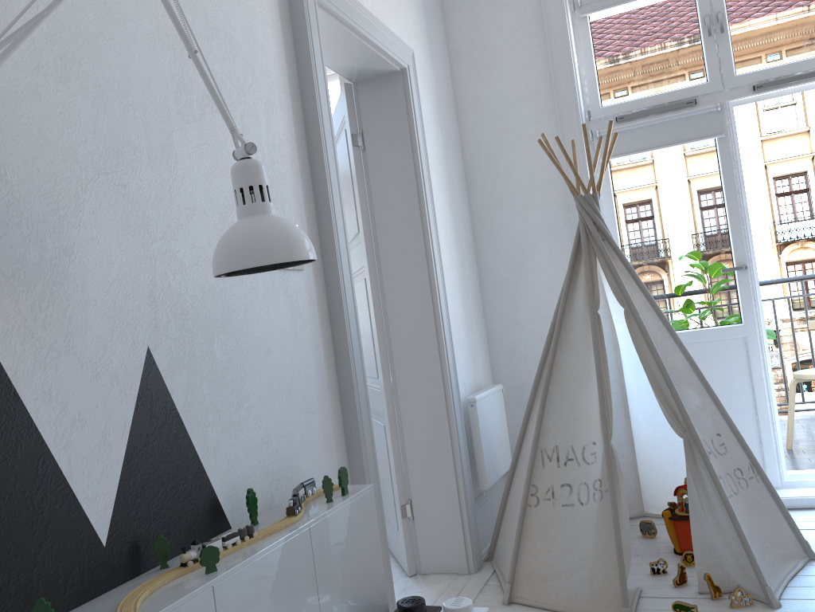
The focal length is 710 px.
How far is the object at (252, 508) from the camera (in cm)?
154.3
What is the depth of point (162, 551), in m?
1.302
